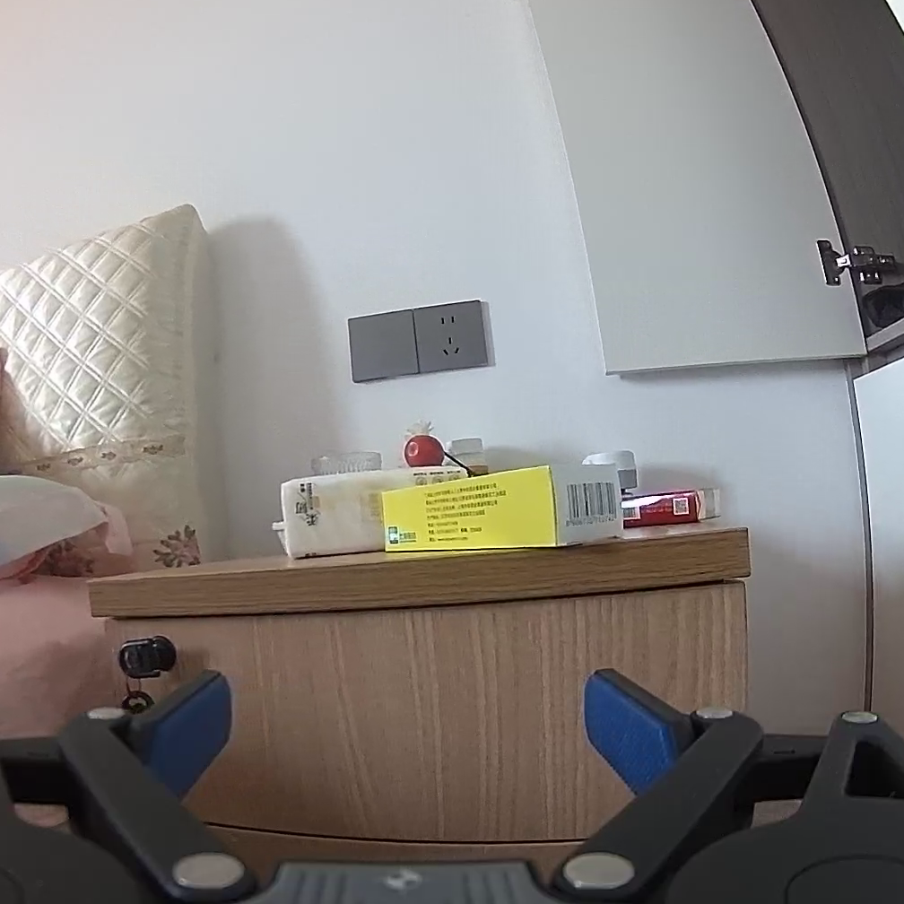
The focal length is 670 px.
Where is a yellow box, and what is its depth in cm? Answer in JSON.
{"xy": [536, 505], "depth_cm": 32.2}
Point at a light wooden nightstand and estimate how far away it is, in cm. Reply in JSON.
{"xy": [412, 695], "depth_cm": 35.8}
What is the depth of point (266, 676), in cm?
38.1
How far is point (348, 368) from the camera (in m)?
0.832
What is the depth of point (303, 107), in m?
0.839
